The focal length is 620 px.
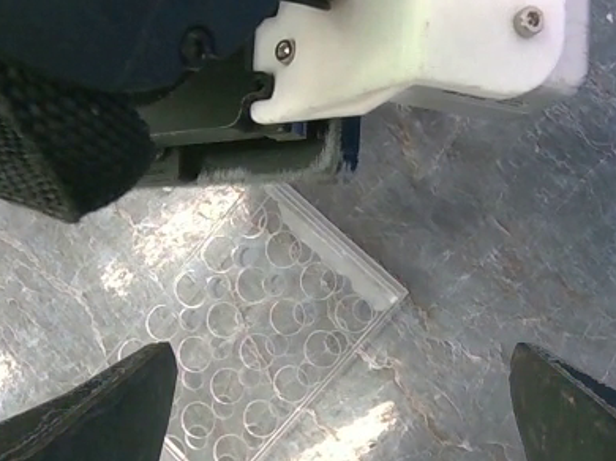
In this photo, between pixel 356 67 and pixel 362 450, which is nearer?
pixel 356 67

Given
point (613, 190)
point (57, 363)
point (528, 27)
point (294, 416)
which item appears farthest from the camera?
point (57, 363)

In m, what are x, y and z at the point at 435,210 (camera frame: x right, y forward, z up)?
(0.055, 0.266, 0.008)

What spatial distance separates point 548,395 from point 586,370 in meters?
0.146

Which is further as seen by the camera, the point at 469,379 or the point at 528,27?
the point at 469,379

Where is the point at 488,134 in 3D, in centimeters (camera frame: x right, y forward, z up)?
(7.7, 26.3, 4.1)

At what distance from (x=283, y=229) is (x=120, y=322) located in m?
0.091

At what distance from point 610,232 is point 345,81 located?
0.552 feet

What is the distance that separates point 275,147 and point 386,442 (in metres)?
0.153

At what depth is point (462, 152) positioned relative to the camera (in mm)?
265

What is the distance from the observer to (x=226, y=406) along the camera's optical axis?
28.1cm

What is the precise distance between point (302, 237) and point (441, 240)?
62 millimetres

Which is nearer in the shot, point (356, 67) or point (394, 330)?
point (356, 67)

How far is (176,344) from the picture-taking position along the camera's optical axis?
28.9 centimetres

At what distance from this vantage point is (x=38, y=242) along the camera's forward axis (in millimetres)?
312

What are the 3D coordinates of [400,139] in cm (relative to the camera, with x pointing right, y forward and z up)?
(4.1, 27.2, 3.9)

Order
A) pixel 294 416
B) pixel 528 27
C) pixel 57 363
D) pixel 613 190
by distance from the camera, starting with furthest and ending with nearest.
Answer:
1. pixel 57 363
2. pixel 294 416
3. pixel 613 190
4. pixel 528 27

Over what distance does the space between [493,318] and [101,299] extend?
0.600 ft

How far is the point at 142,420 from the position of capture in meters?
0.127

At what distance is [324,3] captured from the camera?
0.133 m

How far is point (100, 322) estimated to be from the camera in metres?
0.300

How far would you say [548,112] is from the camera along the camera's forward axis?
0.843 feet

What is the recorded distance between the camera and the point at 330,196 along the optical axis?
0.910 ft
